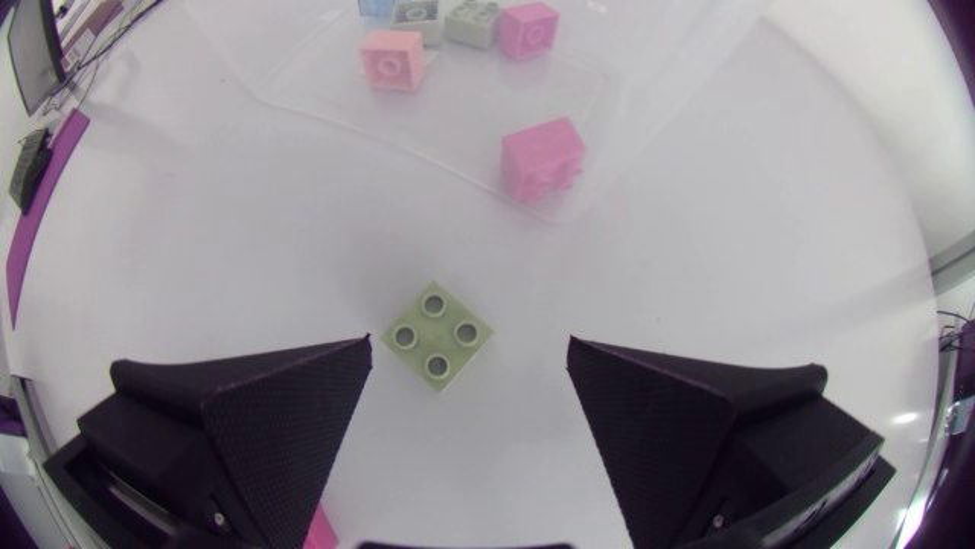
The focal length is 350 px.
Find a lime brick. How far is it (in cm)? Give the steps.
Pixel: (439, 336)
Opposite edges: (405, 308), (467, 364)
Size in the image = √((467 − 405)² + (364 − 308)²) = 84 px
Physical size ≈ 3.1 cm
Distance from the camera = focal length × physical size / size in the image = 350 × 3.1 / 84 = 12.9 cm
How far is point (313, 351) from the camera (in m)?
0.075
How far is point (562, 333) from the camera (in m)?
0.144
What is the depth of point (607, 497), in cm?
11.9
